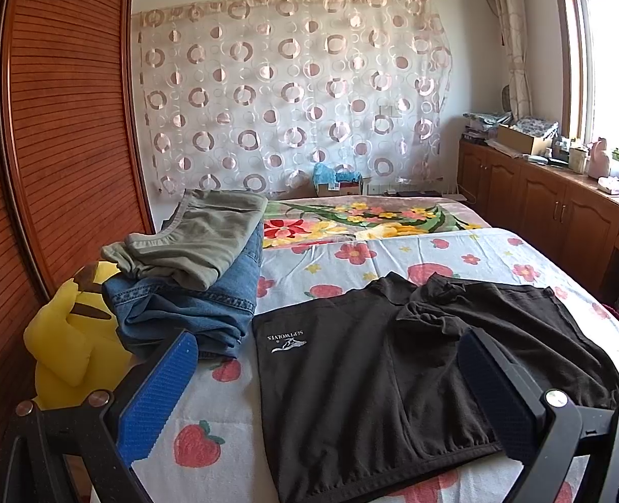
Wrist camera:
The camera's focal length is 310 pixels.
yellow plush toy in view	Yes.
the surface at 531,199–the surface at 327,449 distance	189.1 cm.
